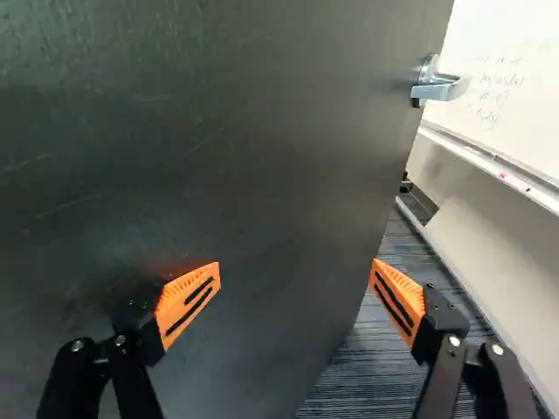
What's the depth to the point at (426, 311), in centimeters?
about 11.5 centimeters

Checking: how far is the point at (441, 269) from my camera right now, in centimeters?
about 126.5 centimeters

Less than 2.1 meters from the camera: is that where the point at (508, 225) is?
yes

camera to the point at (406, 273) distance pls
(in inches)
about 49.5 inches

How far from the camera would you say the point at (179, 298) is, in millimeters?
about 134 millimeters

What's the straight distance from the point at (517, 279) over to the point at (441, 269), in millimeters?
about 408 millimeters

